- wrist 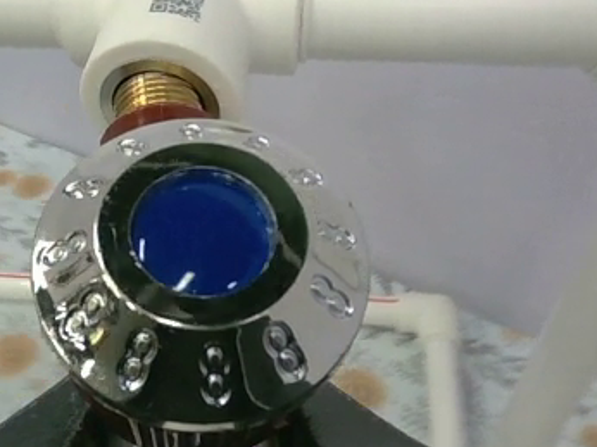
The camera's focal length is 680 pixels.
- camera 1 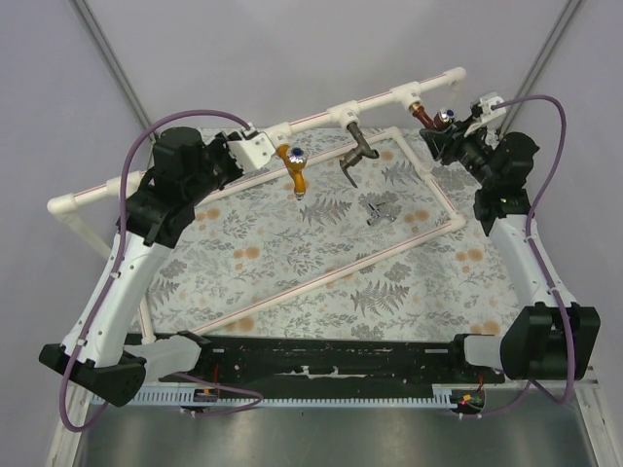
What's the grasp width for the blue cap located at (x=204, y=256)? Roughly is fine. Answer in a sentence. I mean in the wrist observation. Edge to edge, the blue cap located at (x=204, y=256) spans 18 mm.
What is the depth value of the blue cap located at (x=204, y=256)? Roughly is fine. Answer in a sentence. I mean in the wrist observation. The camera's distance to the blue cap located at (x=204, y=256) comes out to 77 mm.
